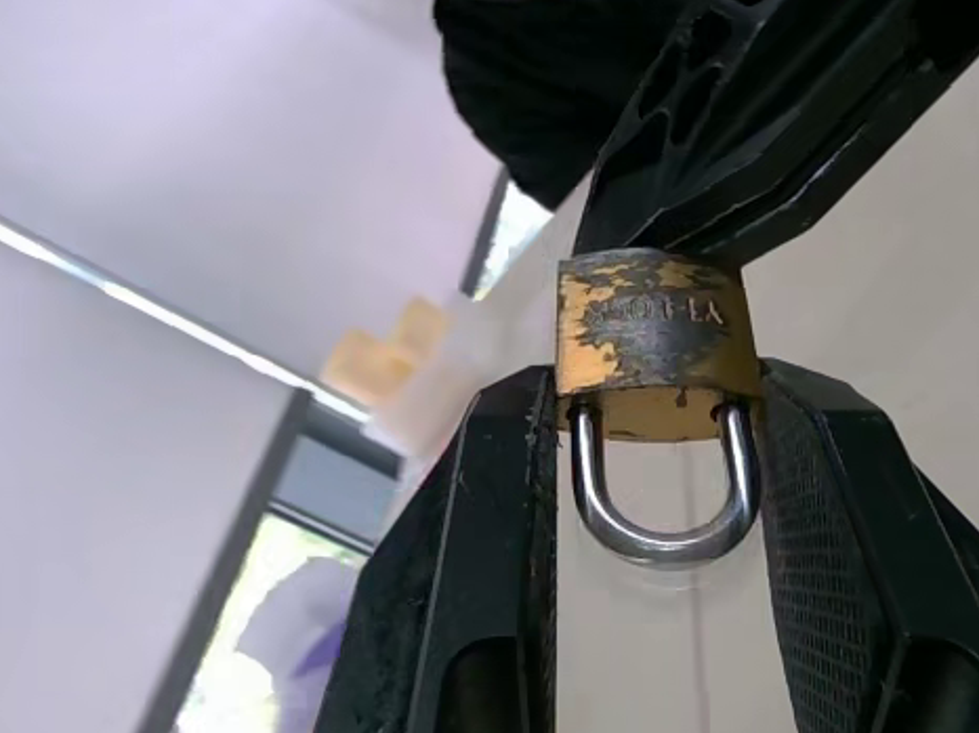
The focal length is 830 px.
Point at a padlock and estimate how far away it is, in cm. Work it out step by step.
Pixel: (656, 358)
Edge pixels: (659, 253), (659, 563)
Apparent size = 563 − 253 = 310 px
Real size ≈ 3.6 cm
Depth = focal length × real size ÷ apparent size = 830 × 3.6 ÷ 310 = 9.6 cm
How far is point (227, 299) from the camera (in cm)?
97.3
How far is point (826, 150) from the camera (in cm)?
10.0
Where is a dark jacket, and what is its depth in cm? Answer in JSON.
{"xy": [530, 95], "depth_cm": 88.1}
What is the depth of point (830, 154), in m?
0.100
